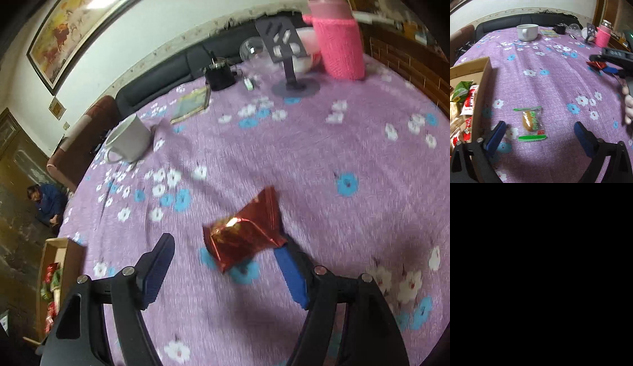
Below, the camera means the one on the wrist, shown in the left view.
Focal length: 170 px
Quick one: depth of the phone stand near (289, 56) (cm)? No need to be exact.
18 cm.

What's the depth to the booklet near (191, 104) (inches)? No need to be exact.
12 in.

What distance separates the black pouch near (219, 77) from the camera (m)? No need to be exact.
0.30 m.

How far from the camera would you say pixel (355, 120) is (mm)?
143 mm.

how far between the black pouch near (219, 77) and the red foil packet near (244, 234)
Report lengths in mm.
320 mm.

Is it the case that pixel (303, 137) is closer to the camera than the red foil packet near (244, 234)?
No.

